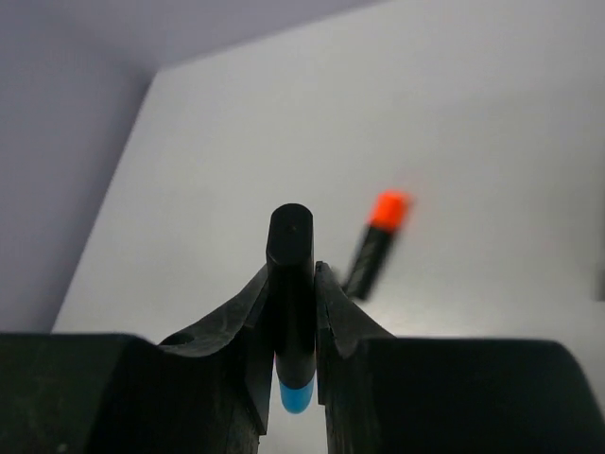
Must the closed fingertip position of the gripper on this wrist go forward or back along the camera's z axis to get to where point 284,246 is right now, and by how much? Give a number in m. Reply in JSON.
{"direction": "back", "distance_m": 0.046}

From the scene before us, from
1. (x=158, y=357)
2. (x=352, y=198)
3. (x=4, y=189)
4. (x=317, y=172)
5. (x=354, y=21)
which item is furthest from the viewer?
(x=4, y=189)

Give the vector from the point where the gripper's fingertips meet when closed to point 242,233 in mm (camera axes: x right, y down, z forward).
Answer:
(-78, -8, 308)

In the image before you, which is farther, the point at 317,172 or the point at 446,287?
the point at 317,172

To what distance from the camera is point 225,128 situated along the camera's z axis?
556 mm

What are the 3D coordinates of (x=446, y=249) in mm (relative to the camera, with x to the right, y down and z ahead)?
(114, 21, 310)

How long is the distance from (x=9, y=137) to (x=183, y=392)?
78.7 cm

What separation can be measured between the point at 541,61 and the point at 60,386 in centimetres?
39.5

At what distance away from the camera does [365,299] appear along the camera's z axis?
333 millimetres

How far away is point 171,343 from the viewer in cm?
7.0

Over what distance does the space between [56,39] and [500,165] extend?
0.78m

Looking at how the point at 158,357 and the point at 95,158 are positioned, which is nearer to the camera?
the point at 158,357

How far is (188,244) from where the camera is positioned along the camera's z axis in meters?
0.51

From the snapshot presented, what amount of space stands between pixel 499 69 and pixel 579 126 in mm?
92

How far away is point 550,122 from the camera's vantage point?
0.30 m

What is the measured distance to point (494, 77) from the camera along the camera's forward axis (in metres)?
0.34

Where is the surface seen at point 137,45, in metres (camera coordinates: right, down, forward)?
(-0.335, -0.345, 0.709)

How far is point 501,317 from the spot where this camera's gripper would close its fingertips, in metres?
0.20

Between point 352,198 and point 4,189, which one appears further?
point 4,189

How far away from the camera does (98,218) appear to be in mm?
693

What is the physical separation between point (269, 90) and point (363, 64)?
149 mm

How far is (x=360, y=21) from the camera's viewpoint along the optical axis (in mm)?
467

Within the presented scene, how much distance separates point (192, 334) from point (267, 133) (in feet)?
1.45

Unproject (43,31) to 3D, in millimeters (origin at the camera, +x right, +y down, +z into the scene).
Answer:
(-479, -345, 658)

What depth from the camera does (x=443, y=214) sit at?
322mm

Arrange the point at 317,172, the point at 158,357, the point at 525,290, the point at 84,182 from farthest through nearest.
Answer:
the point at 84,182, the point at 317,172, the point at 525,290, the point at 158,357

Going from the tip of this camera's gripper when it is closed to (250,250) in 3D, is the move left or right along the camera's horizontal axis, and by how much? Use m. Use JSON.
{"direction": "left", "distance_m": 0.066}
